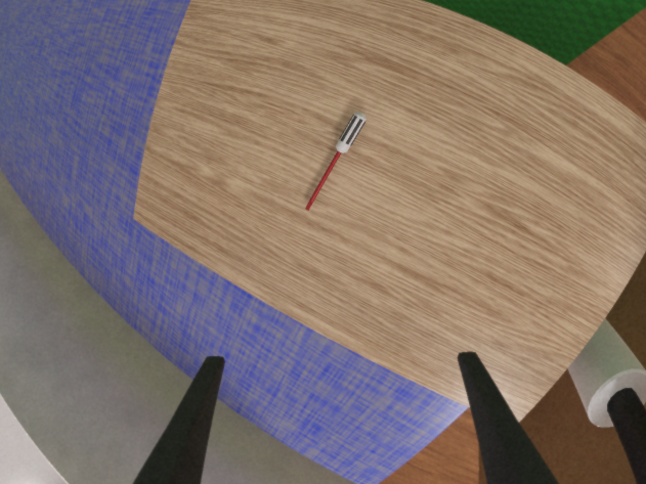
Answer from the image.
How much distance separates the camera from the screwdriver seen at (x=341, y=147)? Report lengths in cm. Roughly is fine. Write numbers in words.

Thirty centimetres.

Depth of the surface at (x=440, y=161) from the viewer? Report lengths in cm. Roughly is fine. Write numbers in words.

Twenty-eight centimetres.

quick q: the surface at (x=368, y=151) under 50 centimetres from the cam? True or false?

True.

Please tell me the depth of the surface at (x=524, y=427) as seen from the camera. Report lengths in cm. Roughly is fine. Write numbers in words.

Fifty centimetres.

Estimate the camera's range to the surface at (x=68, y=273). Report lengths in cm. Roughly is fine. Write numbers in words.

Sixty-five centimetres.

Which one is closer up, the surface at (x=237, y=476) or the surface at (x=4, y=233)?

The surface at (x=237, y=476).

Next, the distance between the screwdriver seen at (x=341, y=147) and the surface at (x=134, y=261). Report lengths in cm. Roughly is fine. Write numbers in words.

Thirty-seven centimetres.

